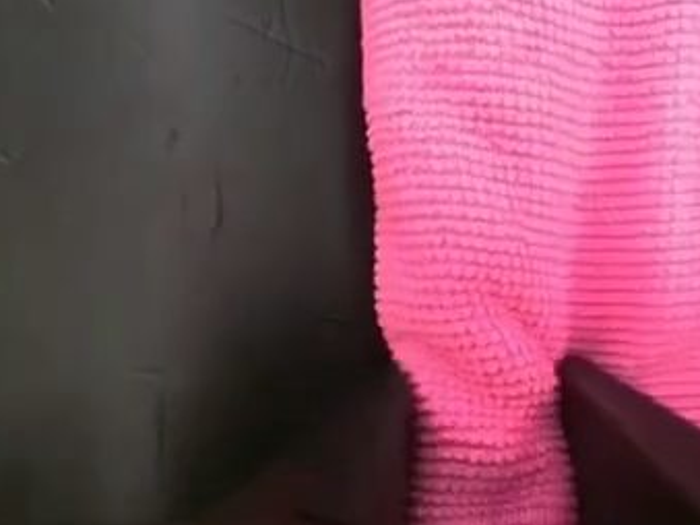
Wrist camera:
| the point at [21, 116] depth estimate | 11cm |
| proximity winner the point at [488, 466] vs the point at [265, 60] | the point at [488, 466] |
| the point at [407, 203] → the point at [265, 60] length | 4cm |
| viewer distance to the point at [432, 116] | 10cm |
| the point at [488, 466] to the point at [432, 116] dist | 5cm |
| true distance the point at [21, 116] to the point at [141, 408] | 5cm |
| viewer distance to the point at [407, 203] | 9cm |
